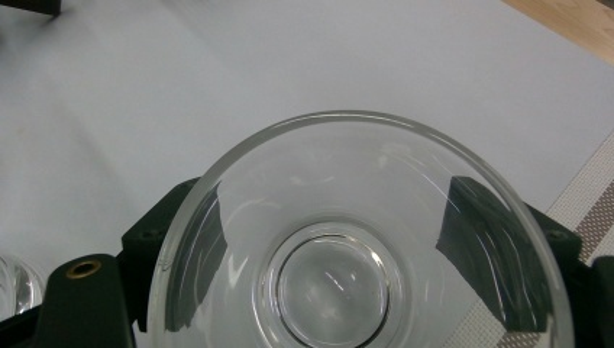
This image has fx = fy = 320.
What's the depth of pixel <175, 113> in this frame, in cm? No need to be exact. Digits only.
19
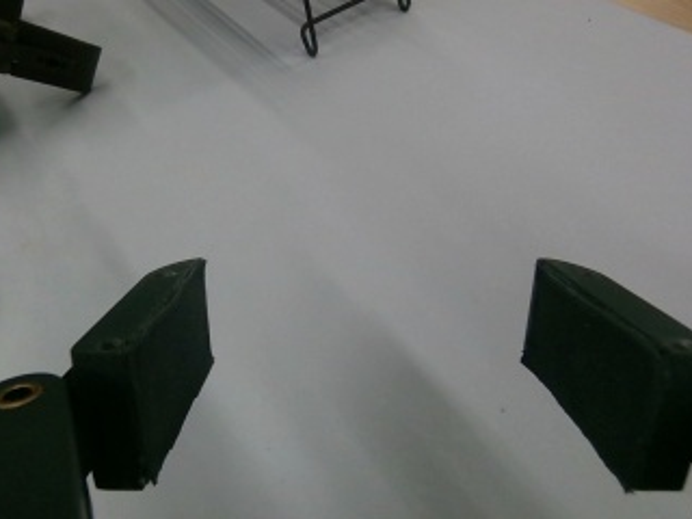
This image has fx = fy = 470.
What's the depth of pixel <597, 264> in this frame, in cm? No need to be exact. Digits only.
16
